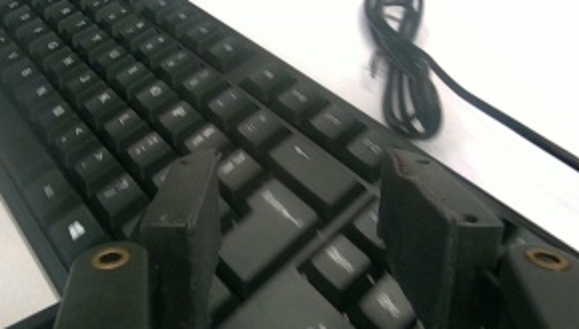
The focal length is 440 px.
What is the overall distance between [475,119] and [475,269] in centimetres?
13.8

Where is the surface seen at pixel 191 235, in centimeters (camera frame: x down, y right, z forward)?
(1.2, -1.6, 7.1)

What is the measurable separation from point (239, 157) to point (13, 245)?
100 mm

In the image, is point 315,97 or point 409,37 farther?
point 409,37

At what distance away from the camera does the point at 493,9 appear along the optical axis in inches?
9.78

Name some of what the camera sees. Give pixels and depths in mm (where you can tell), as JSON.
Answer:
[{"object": "keyboard", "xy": [87, 49], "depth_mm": 210}, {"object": "cable", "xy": [405, 49]}]

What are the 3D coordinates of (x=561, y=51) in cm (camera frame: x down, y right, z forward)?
(-5.7, 13.6, 22.5)

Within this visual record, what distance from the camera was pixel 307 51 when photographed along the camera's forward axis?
0.766 ft

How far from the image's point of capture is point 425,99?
175 mm

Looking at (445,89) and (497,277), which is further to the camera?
(445,89)

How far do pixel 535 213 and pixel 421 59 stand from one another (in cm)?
7.7

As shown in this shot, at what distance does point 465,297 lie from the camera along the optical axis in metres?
0.075

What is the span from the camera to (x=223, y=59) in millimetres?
196

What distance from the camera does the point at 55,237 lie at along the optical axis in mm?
149

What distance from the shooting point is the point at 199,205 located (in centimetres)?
7.8

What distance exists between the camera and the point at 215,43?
0.682 ft

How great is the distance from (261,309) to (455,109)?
0.128 meters

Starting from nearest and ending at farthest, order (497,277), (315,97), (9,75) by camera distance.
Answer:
(497,277)
(315,97)
(9,75)
